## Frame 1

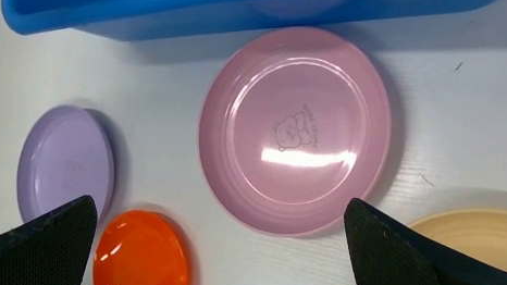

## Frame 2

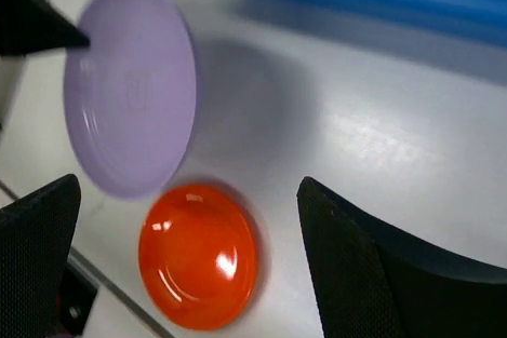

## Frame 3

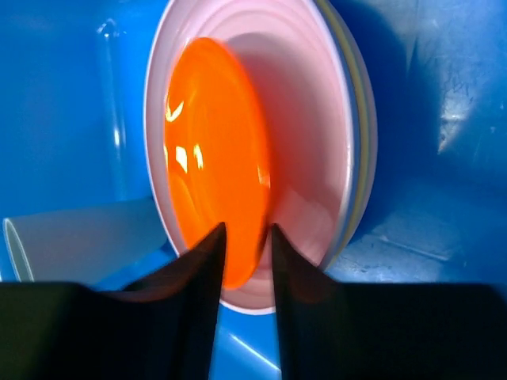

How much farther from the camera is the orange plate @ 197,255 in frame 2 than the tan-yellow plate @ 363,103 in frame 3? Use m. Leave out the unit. 0.338
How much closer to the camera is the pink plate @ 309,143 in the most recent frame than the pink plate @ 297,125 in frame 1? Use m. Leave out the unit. 0.260
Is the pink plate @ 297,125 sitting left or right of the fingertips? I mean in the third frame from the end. right
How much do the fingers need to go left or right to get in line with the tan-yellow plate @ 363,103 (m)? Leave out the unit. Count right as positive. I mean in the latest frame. 0.045
